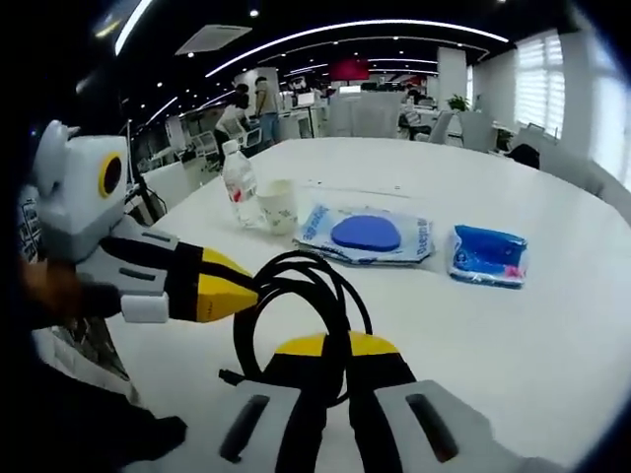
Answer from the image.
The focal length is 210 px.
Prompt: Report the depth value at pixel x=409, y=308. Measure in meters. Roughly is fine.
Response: It's about 0.24 meters away.

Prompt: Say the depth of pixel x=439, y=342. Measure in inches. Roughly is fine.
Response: Looks like 8 inches.

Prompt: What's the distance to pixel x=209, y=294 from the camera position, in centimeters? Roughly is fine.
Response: I'd say 11 centimeters.

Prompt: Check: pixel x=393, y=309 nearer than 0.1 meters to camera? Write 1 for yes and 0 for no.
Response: 0

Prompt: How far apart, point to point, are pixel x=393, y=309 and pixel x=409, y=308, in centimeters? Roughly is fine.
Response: Roughly 2 centimeters.

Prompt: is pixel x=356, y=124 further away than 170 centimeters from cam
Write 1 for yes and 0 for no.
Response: 0

